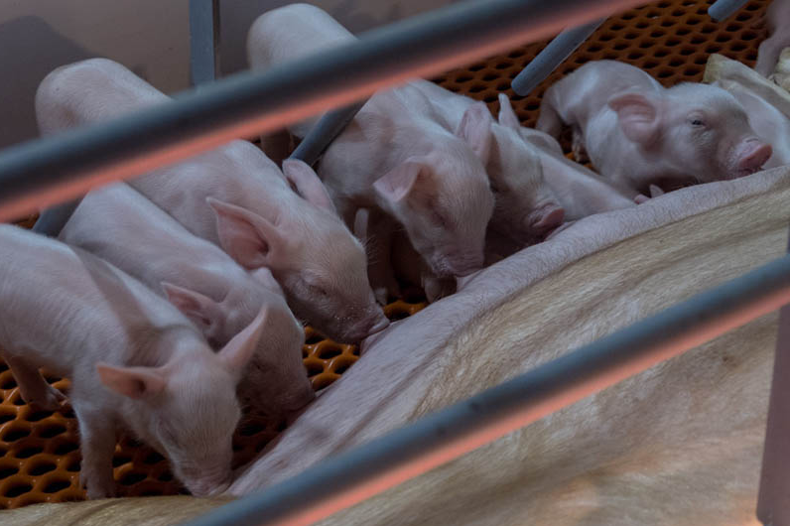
The camera is separated from the piglet at pixel x=237, y=202 by 129.7 cm.
In camera coordinates, pixel x=634, y=465 has a depth of 92.1 cm.
In this image, the depth of pixel x=629, y=405 is roughly 95.9 cm.
Pixel x=478, y=429 appears at a camera distance of 73.7 cm.
Along the camera's viewing axis, pixel x=93, y=346 is 117.1 cm out.
The Euclidean distance from pixel x=634, y=465 to the piglet at pixel x=237, y=202 measures 46.8 cm.
